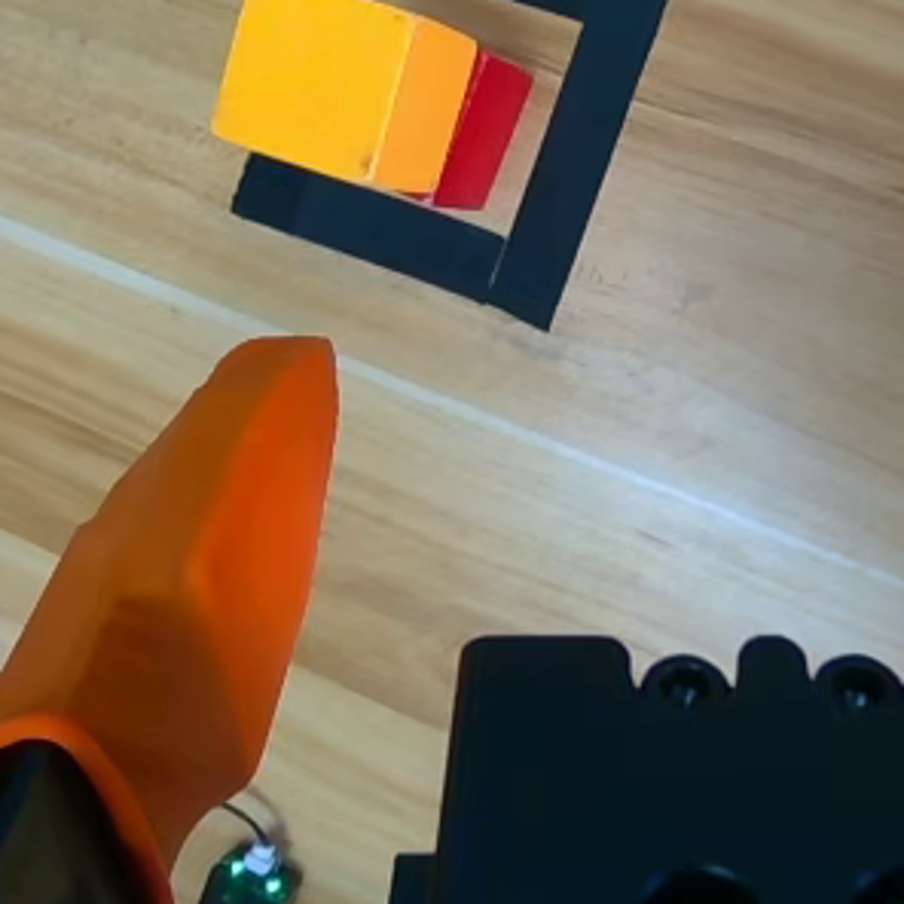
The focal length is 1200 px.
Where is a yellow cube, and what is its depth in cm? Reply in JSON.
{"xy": [346, 87], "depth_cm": 25.5}
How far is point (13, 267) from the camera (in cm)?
36.4
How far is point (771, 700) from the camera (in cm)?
8.2
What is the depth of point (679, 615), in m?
0.328
